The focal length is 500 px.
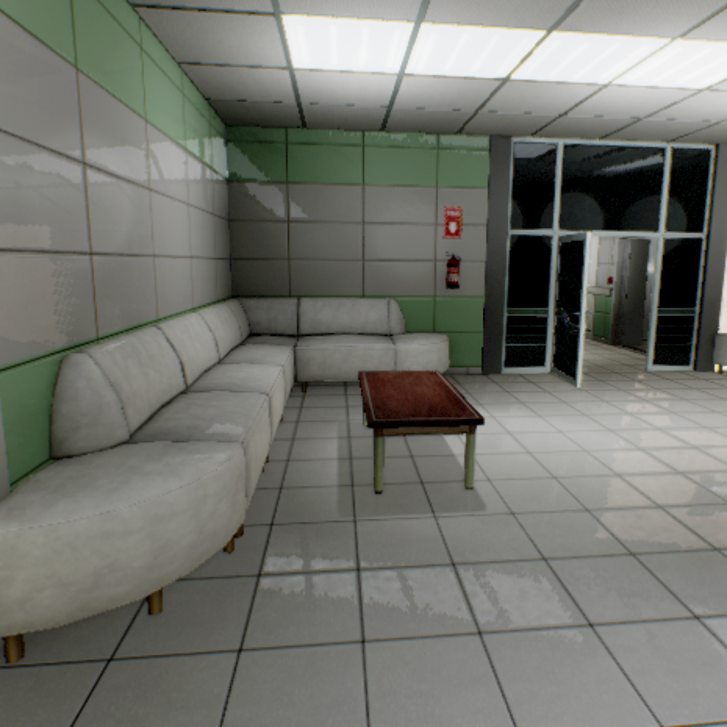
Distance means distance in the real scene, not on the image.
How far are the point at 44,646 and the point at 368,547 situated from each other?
1.49 metres

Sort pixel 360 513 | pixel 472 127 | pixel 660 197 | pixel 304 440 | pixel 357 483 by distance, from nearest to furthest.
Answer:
pixel 360 513
pixel 357 483
pixel 304 440
pixel 472 127
pixel 660 197

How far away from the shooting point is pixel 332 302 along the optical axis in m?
6.69

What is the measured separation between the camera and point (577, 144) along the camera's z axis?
664 cm

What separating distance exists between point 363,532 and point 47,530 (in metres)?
1.60

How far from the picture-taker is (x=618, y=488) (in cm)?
350

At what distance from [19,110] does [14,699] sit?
2380mm

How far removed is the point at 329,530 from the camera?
3.03m

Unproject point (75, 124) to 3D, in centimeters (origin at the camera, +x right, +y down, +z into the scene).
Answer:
(-155, -130, 275)

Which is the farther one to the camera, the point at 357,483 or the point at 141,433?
the point at 357,483

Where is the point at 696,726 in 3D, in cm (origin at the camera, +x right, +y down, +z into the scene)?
(115, 124, 172)

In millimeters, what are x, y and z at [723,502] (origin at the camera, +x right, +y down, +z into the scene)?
(2421, 930, 3270)

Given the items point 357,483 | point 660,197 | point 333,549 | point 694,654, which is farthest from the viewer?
point 660,197

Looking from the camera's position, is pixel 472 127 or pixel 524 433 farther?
pixel 472 127

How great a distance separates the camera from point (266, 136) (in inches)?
253

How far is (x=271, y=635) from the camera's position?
2209 mm

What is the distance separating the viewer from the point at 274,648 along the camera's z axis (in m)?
2.14

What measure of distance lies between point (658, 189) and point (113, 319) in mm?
7175

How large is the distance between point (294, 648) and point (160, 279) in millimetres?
2991

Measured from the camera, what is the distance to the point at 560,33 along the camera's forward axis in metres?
3.57

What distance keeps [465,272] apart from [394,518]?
4.52 metres

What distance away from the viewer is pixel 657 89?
4.65m

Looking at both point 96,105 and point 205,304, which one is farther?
point 205,304
